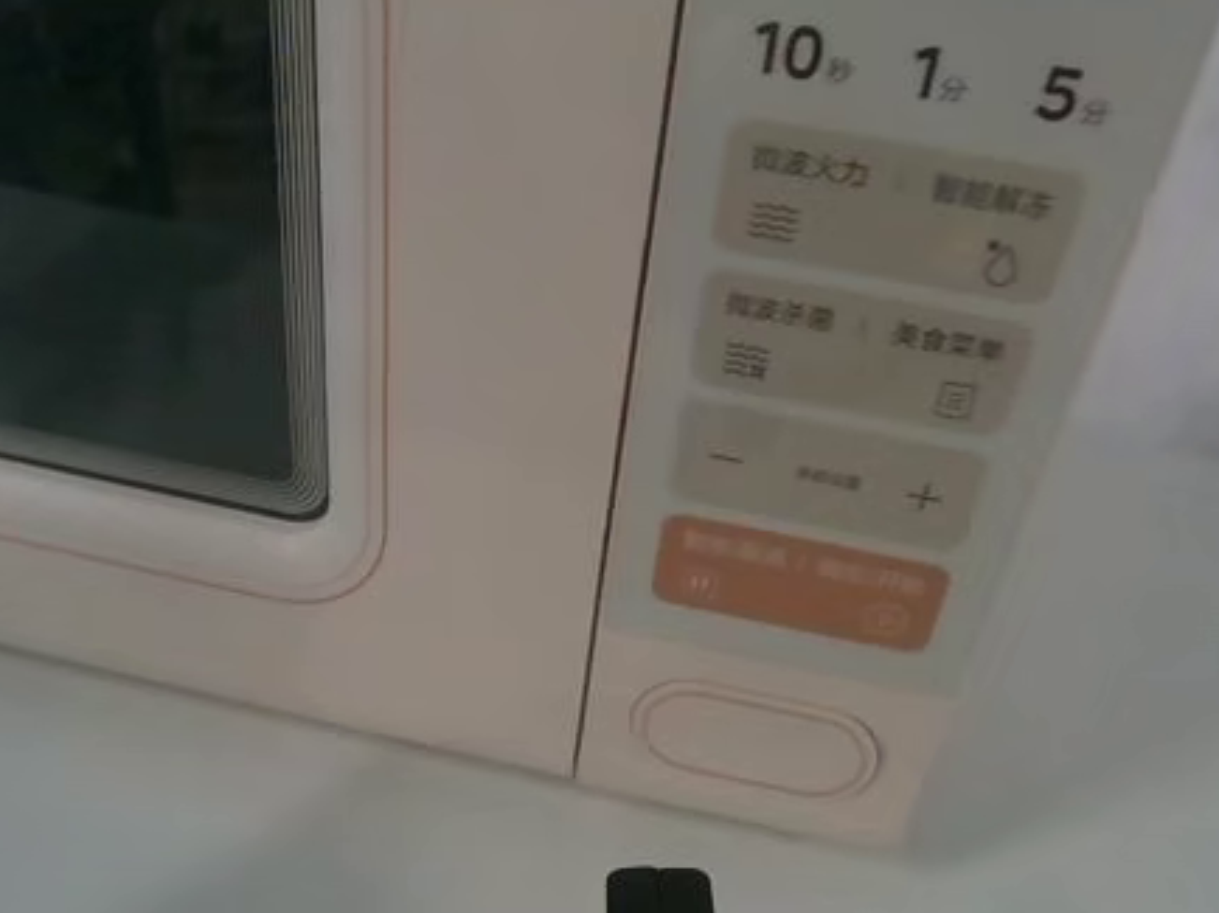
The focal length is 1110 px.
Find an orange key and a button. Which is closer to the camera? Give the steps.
Orange key: at (801, 582), depth ≈ 23.1 cm
Button: at (759, 740), depth ≈ 25.6 cm
Depths: 23.1 < 25.6
Answer: orange key
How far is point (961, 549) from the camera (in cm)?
22.0
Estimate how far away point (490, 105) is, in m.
0.192
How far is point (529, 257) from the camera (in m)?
0.205
